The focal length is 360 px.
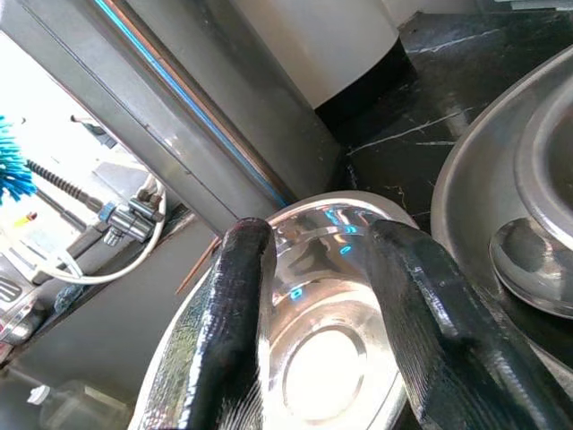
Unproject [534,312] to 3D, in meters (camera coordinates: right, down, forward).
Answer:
(0.086, 0.034, 0.121)

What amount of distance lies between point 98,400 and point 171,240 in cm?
36.8

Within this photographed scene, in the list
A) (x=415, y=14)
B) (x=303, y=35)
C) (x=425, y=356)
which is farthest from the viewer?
(x=415, y=14)

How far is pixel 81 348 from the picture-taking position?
2.094 ft

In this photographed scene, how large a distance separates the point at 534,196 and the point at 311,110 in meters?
0.216

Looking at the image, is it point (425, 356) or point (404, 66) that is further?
point (404, 66)

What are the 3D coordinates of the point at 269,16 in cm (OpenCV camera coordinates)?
(-1.2, -17.7, 32.4)

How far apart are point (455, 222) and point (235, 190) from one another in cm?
16.0

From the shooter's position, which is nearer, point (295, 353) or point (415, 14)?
point (295, 353)

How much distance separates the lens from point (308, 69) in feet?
1.144

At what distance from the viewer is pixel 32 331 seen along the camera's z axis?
0.623m

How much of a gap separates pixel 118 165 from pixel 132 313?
25.5cm

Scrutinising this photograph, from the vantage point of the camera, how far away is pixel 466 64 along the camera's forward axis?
30.8 centimetres

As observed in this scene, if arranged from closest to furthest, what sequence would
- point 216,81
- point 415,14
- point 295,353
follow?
point 295,353 < point 216,81 < point 415,14

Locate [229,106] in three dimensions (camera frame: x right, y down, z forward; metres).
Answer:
(-0.036, -0.072, 0.245)

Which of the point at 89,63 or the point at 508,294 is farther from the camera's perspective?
the point at 89,63

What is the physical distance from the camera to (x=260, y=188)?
0.267 metres

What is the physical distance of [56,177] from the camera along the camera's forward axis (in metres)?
0.373

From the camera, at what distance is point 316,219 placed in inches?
7.25

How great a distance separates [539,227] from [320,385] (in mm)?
119

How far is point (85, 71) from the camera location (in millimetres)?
232

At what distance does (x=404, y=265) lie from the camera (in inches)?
2.83

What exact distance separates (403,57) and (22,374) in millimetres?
796
